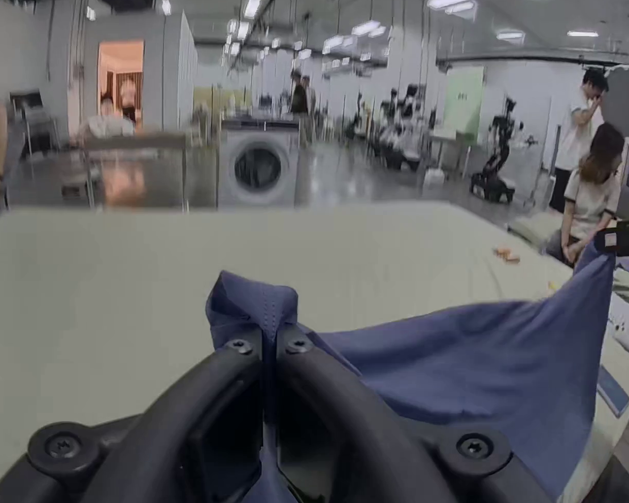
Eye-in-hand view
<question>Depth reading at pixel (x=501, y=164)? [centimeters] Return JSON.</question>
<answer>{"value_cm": 381}</answer>
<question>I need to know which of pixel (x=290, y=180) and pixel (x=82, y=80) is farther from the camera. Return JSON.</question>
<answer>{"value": "pixel (x=82, y=80)"}</answer>
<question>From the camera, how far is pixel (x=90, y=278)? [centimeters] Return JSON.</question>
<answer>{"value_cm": 53}</answer>
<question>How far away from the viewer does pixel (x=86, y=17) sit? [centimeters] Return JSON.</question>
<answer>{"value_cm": 356}</answer>
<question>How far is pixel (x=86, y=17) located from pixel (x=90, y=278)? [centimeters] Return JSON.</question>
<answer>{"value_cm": 741}</answer>
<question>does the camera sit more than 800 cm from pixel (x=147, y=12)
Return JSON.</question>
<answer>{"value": false}</answer>
